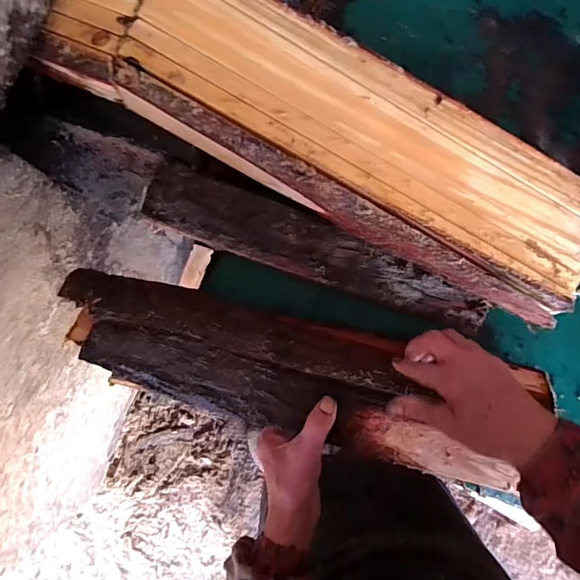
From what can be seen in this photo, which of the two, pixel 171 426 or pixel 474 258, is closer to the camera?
pixel 474 258

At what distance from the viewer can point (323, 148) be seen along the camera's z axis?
1.429 ft

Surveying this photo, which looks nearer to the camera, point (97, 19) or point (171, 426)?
point (97, 19)

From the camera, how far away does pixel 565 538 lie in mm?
350

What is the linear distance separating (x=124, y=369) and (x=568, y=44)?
2.213 feet

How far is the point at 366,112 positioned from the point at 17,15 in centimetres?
33.9

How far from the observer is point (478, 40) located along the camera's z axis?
543 mm

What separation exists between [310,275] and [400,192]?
0.442 ft

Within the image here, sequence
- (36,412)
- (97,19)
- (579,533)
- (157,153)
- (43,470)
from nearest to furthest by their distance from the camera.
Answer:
(579,533), (97,19), (157,153), (36,412), (43,470)

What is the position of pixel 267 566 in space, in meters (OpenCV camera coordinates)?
(-0.020, 0.246, 0.374)

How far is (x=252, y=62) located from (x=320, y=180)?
0.140 meters

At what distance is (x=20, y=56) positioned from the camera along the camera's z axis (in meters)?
0.399

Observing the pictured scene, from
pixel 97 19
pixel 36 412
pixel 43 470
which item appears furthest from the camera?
pixel 43 470

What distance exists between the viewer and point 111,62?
1.414ft

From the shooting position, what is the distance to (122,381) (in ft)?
1.463

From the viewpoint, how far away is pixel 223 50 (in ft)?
1.420

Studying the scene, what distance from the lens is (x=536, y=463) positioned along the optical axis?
0.336 meters

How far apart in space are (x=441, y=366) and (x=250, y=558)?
0.249 m

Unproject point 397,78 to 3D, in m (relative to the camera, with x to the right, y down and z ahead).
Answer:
(0.114, -0.226, 0.449)

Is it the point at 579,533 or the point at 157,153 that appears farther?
the point at 157,153

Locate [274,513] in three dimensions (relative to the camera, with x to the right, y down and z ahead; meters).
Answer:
(-0.015, 0.212, 0.398)

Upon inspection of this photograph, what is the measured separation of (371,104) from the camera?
0.445 metres

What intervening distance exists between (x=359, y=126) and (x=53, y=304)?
49.7cm
